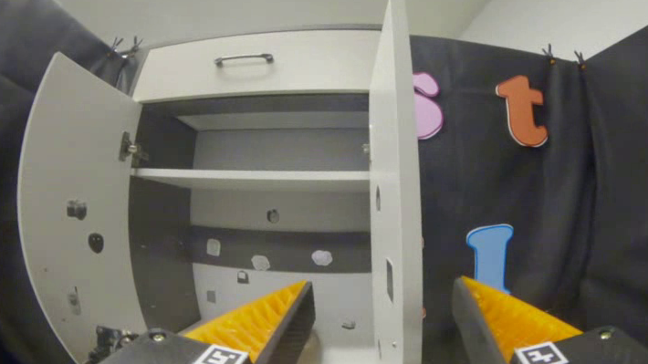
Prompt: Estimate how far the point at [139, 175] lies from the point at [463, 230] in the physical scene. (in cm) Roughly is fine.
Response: 76

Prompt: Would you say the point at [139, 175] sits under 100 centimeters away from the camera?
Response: yes

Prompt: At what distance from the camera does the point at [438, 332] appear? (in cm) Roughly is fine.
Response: 66

